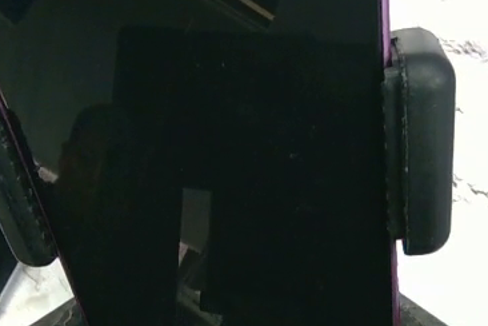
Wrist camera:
If you removed whichever of the small clamp block located at (420,74) or the phone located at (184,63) is further right in the image, which would remain?
Answer:
the phone
When the phone and the small clamp block located at (420,74) are slid together sideways, which edge of the phone makes contact, left or right?
Answer:
right
